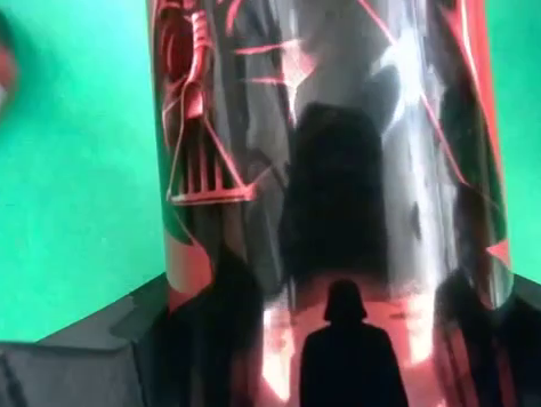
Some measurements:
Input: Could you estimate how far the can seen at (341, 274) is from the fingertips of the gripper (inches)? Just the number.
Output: 2
